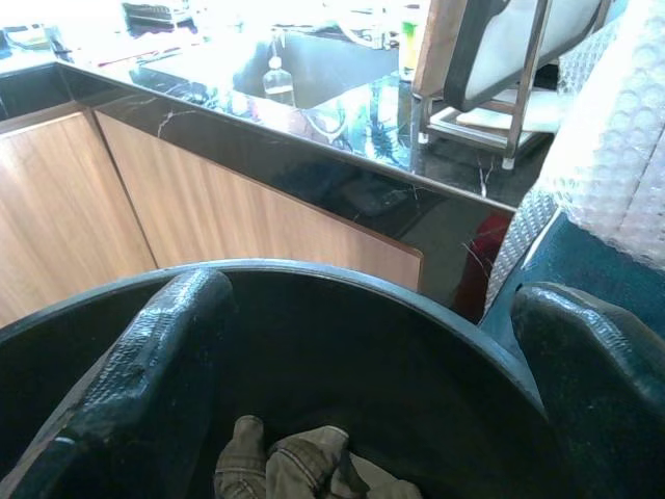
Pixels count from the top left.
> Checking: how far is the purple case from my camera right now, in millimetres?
I'd need a view that shows the purple case, and this one doesn't.
